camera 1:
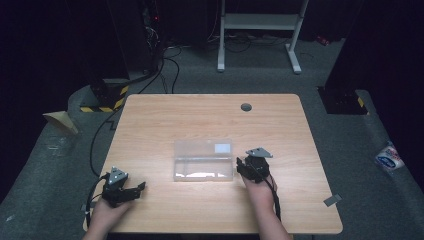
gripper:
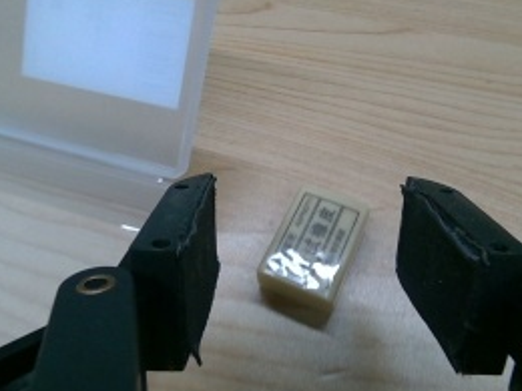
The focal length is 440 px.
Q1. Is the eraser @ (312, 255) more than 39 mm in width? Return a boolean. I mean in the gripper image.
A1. False

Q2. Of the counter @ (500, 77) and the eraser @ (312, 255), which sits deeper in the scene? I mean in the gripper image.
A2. That would be the counter.

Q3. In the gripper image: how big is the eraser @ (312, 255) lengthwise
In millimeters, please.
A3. I'd say 33 mm.

